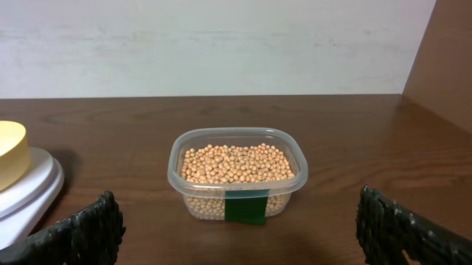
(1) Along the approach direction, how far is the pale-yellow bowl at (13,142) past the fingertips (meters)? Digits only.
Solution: 0.173
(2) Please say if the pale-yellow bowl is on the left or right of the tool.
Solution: left
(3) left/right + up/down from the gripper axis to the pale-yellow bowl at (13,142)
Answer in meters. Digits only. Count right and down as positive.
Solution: (-0.258, 0.056)
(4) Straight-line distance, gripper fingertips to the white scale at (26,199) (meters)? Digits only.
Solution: 0.296
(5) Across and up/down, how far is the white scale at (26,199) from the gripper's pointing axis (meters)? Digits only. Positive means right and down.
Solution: (-0.236, 0.111)
